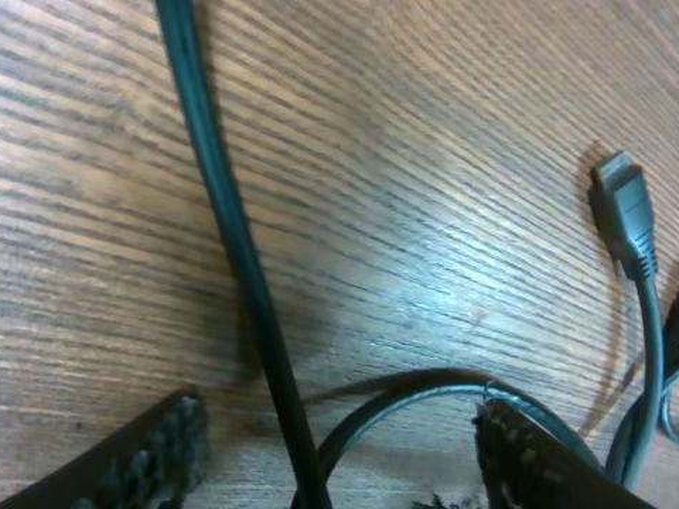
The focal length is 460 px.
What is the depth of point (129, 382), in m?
0.090
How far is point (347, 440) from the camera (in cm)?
11.7
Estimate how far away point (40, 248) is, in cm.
7.7
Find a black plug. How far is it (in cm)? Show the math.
Location: (620, 200)
Endpoints: (597, 224), (650, 210)
Apparent size = √((650 - 597)² + (224 - 210)²) = 55 px
True size ≈ 1.7 cm
Distance from the camera = focal length · true size / apparent size = 460 · 1.7 / 55 = 14.2 cm
